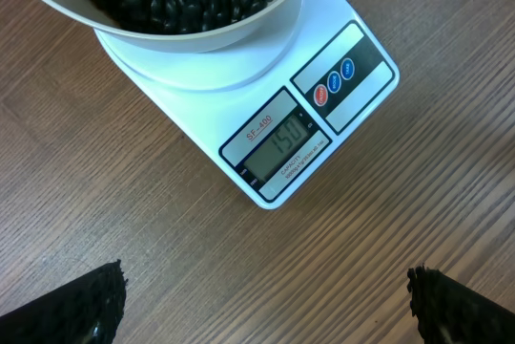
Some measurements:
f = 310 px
Robot, how far forward along the gripper's axis is the bowl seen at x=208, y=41 from your fingertips? (Unit: inches) -> 3.4
vertical gripper-frame offset to the scale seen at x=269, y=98? (Unit: inches) Positive means down. -> -0.9
tool tip to the display seen at x=281, y=143, distance please
(Unit: inches) -> 5.6
which direction should the robot hand go, and how much, to face the bowl straight on
(Unit: inches) Positive means left and down. -> +1.2, -2.5
Would a 9.2 inches advance of the TCP along its approach vector fall short of the scale? -> No.
